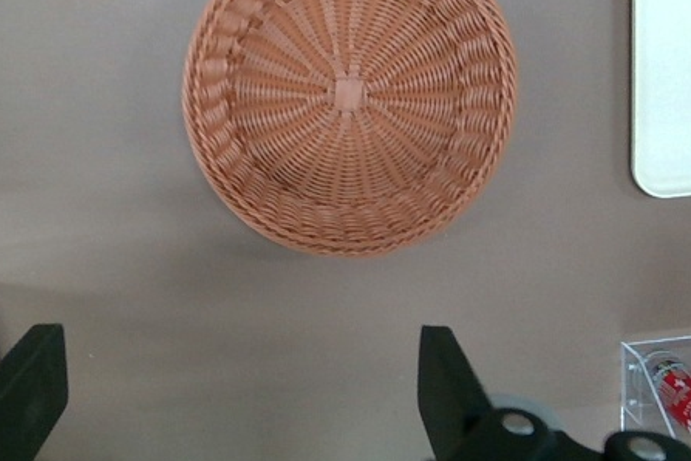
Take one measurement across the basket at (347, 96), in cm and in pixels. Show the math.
Actual span ~ 28.9 cm
Opposite edges: (184, 88), (515, 88)
Span in the image = 515 - 184 = 331 px
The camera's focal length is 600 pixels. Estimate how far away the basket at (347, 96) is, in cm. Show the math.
Depth = focal length * actual span / span in the image = 600 * 28.9 / 331 = 52.4 cm
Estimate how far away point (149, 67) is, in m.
0.57
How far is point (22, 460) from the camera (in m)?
0.12
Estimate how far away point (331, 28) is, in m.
0.56
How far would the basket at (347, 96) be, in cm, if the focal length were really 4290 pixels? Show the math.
Depth = focal length * actual span / span in the image = 4290 * 28.9 / 331 = 374.6 cm
